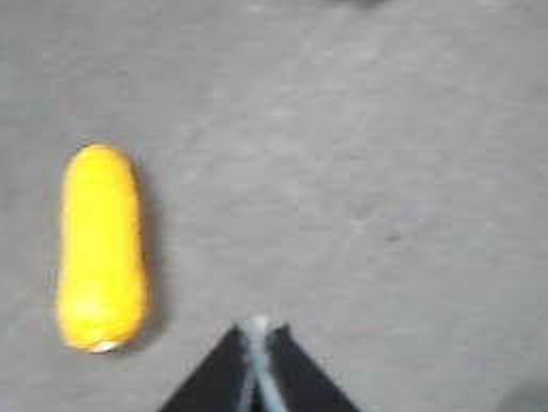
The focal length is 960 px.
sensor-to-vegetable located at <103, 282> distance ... 20.3 in.
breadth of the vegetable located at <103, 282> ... 1.7 in.
